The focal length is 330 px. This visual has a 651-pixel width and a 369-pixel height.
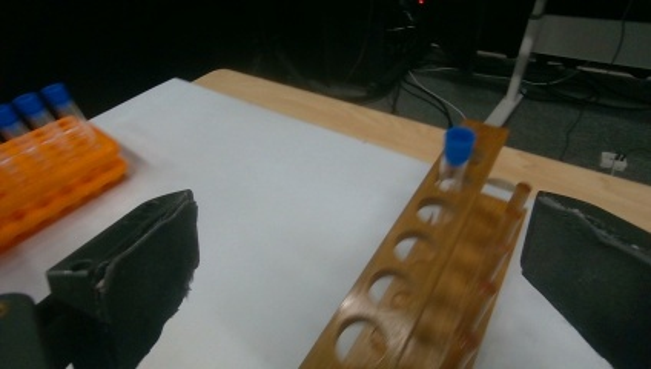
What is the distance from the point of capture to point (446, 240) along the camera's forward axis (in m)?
0.184

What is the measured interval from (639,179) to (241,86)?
1.375m

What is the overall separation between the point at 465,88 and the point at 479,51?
1.274 feet

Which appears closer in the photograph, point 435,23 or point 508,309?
point 508,309

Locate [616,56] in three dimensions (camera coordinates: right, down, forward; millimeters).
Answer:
(1086, -476, 1237)

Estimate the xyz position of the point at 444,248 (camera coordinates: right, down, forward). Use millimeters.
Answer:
(65, 35, 180)

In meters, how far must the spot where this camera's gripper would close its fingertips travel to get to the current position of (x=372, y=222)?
0.200

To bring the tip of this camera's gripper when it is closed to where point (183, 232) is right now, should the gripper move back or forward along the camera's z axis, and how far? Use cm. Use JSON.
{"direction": "back", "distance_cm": 3.4}

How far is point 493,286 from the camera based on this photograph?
173mm

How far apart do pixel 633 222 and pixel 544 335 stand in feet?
0.569

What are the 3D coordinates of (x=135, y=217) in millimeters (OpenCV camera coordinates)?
(-40, 7, 71)

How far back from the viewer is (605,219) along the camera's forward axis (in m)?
0.068

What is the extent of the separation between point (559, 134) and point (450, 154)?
4.902 feet

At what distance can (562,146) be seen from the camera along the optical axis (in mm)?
1315

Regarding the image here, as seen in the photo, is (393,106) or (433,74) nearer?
(393,106)

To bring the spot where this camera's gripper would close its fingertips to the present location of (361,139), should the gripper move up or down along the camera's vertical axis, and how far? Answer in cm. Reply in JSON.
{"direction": "up", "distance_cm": 6.6}

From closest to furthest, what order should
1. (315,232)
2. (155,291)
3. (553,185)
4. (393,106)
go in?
(155,291)
(315,232)
(553,185)
(393,106)

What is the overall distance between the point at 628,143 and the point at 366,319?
5.365 ft

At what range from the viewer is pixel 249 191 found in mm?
355

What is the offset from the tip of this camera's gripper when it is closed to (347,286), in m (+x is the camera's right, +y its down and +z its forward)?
(0.009, 0.074, 0.150)

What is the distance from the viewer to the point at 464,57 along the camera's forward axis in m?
1.554

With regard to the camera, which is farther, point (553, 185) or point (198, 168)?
point (198, 168)

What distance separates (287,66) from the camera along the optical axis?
5.147ft

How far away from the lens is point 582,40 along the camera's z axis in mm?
1281

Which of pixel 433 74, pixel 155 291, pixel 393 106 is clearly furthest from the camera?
pixel 433 74

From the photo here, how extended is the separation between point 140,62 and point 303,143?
1.005 meters

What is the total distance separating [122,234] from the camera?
64 mm
